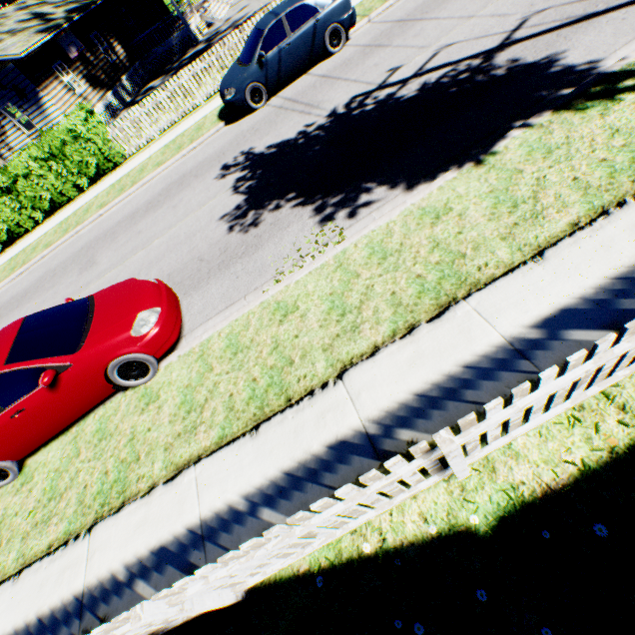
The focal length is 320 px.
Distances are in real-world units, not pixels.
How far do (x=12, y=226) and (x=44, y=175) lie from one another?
109 inches

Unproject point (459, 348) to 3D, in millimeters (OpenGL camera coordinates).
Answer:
(1575, -351, -3543)

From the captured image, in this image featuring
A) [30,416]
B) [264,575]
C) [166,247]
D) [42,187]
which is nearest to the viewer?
[264,575]

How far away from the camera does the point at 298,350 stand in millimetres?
4458

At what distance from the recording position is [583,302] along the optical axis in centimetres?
327

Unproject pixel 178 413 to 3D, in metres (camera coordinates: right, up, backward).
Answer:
(-2.09, -1.45, -4.77)

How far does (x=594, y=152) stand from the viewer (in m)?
4.16

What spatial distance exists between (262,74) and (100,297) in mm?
8627

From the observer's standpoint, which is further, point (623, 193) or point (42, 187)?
point (42, 187)

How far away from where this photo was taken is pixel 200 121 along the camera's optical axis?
12365mm

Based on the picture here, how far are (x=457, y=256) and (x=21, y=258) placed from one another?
16141mm

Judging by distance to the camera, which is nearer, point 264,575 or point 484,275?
point 264,575

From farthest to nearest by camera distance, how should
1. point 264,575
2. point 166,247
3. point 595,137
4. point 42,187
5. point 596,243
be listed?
point 42,187
point 166,247
point 595,137
point 596,243
point 264,575

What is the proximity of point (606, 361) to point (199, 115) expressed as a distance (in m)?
15.2

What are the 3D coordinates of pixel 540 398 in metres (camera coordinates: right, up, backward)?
(1.53, -0.56, -2.19)

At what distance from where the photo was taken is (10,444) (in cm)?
505

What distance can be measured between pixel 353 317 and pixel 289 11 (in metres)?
10.4

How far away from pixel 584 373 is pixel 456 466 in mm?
1111

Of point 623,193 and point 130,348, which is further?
point 130,348

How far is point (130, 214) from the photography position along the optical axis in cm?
1048

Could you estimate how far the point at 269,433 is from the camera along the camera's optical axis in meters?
3.97

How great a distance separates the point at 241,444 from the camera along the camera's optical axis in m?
4.05

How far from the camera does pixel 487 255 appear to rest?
13.2ft
